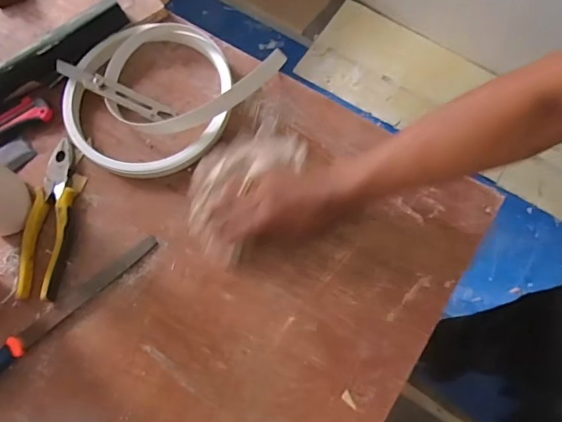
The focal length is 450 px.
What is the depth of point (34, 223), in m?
0.561
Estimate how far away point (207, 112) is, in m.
0.583
